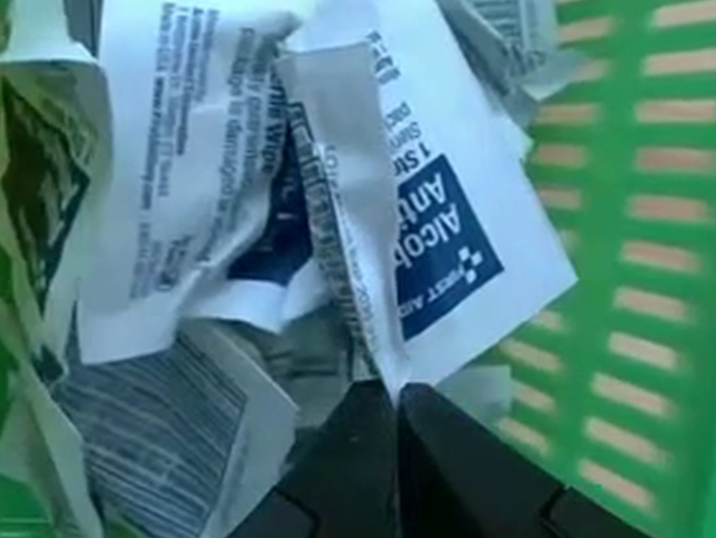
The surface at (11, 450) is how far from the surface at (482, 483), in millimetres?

Just about 87 mm.

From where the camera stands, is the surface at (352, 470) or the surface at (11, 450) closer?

Going with the surface at (352, 470).

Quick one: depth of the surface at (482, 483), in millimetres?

Roughly 77 mm.

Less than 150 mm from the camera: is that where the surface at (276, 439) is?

Yep

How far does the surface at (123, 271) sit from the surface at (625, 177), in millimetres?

It's about 77 mm.

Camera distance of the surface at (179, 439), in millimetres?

Estimated at 119 mm.

